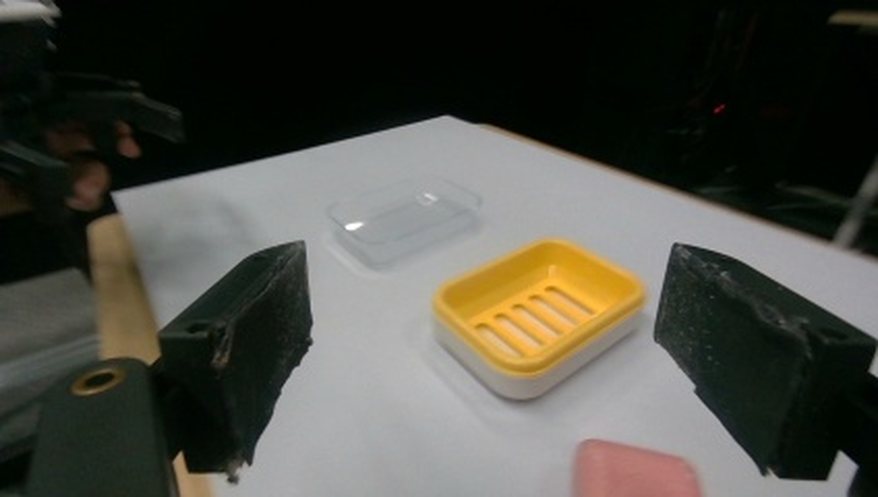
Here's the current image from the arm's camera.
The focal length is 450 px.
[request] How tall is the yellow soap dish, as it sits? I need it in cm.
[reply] 3.7
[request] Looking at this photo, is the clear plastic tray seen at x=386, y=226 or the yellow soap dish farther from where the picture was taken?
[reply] clear plastic tray
